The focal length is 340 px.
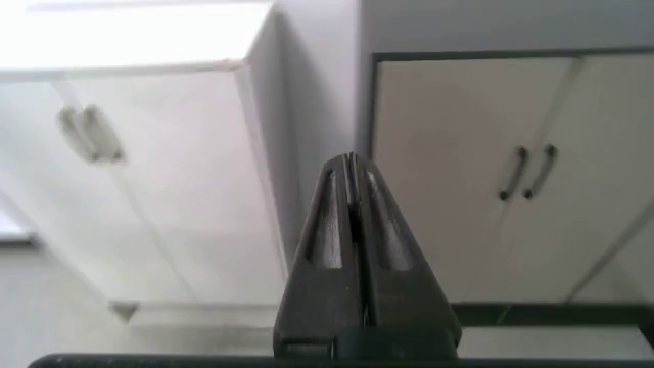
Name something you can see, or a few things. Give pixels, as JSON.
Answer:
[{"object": "dark cabinet", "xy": [491, 175]}, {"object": "white cabinet", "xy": [153, 153]}]

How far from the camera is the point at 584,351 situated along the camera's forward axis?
1056 millimetres
